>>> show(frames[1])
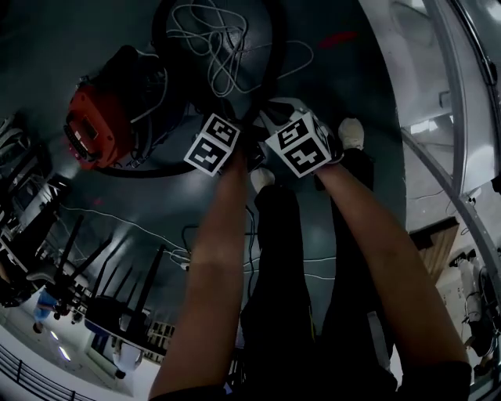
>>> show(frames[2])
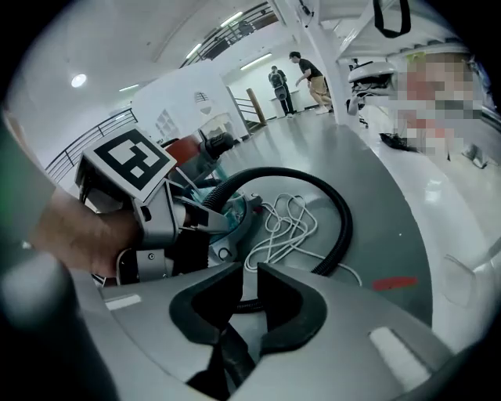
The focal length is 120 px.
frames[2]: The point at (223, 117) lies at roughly 213 centimetres from the camera.
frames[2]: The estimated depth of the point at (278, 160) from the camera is 93 centimetres.
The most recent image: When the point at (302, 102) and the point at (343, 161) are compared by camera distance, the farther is the point at (302, 102).
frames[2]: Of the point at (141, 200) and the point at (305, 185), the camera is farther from the point at (305, 185).
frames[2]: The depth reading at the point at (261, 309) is 27 centimetres.
